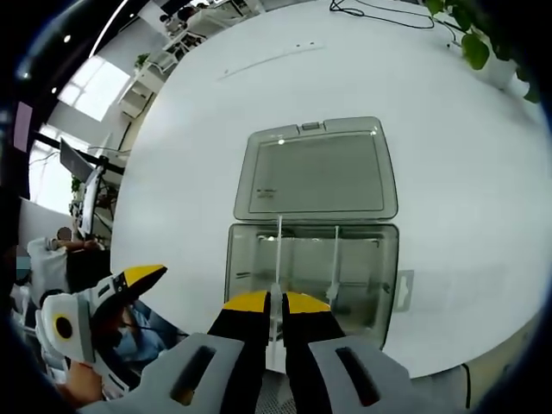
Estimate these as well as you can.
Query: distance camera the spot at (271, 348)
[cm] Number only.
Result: 18.0
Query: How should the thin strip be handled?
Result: Grip it gently to avoid bending it.
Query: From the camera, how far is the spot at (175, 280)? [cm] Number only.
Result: 26.7
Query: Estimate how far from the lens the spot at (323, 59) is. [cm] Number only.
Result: 24.8
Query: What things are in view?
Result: An open clear plastic case, thin strips, a white table, gripper jaws with yellow tips, a black cable and a green plant.
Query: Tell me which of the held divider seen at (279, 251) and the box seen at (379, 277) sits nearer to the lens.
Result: box
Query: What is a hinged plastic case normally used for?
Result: It is normally used to store and organize small items.
